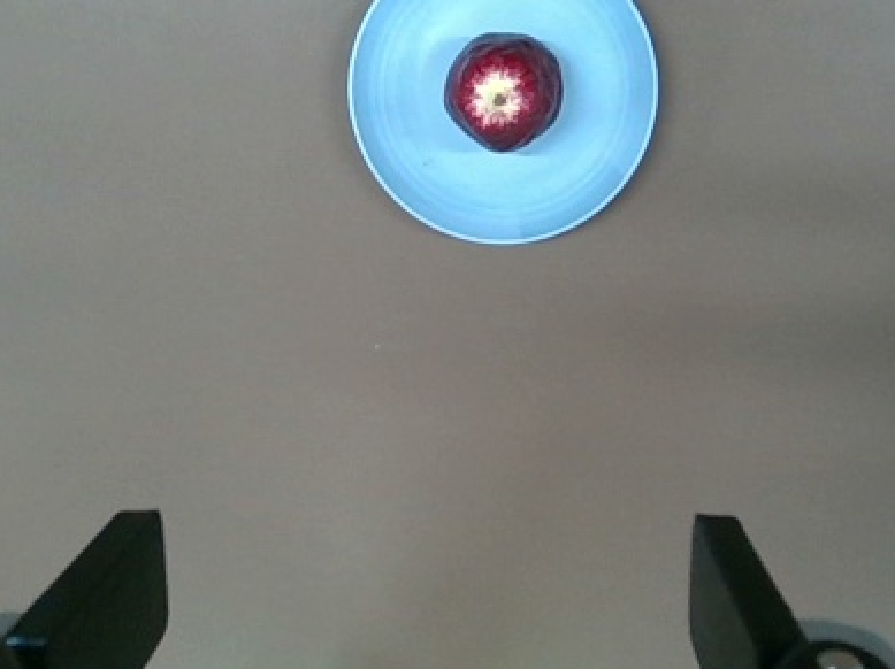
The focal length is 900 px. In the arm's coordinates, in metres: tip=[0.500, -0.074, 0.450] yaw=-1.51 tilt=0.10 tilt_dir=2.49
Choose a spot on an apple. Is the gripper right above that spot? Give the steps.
Apple: pixel (505, 83)
Where the gripper would land: (512, 215)
Offset right in the picture ≈ -0.001 m
Offset up in the picture ≈ 0.088 m
Picture right, in the arm's axes = (cos(yaw), sin(yaw)) = (cos(-1.51), sin(-1.51)) = (0.061, -0.998)
Picture up, in the arm's axes = (-sin(yaw), cos(yaw)) = (0.998, 0.061)
Move = offset right * picture right + offset up * picture up = -0.001 * (0.061, -0.998) + 0.088 * (0.998, 0.061) = (0.088, 0.006) m
Goal = tip + move = (0.500, -0.074) + (0.088, 0.006) = (0.588, -0.068) m
Length of the move = sqrt(0.088^2 + 0.006^2) = 0.088 m
Lined up (within 0.02 m)? 0.088 >= 0.02, so no
